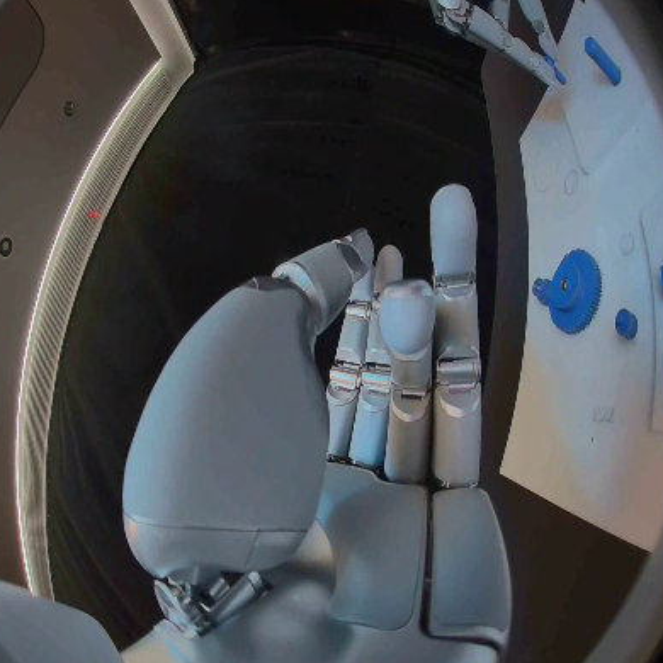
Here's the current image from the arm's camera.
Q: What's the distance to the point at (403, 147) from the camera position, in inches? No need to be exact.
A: 22 inches
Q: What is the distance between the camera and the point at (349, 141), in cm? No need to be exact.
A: 59 centimeters
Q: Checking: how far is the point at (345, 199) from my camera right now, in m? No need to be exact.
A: 0.56 meters
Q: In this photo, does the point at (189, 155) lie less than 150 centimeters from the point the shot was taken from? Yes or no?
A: Yes
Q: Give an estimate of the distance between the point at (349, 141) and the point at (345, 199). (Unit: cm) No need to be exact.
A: 18 centimeters
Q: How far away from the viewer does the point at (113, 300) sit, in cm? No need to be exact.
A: 64 centimeters
